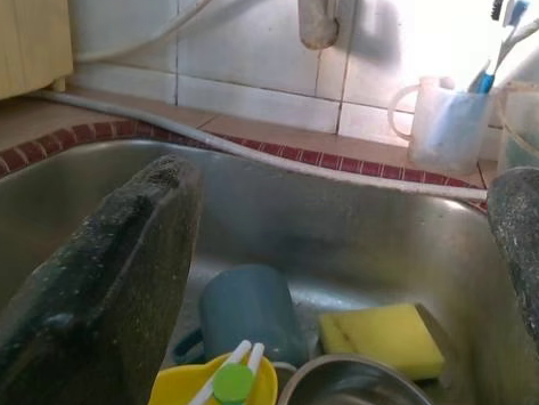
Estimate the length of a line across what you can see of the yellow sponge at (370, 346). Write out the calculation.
True size ≈ 9.2 cm
Edges: (328, 352), (432, 339)
Size in the image = √((432 − 328)² + (352 − 339)²) = 105 px
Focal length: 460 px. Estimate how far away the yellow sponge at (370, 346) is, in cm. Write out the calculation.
Depth = focal length × true size ÷ size in the image = 460 × 9.2 ÷ 105 = 40.3 cm
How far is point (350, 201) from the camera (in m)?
0.42
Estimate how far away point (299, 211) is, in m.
0.43
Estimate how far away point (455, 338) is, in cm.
39.1
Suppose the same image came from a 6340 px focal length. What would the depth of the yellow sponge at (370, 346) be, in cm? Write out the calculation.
Depth = focal length × true size ÷ size in the image = 6340 × 9.2 ÷ 105 = 555.5 cm
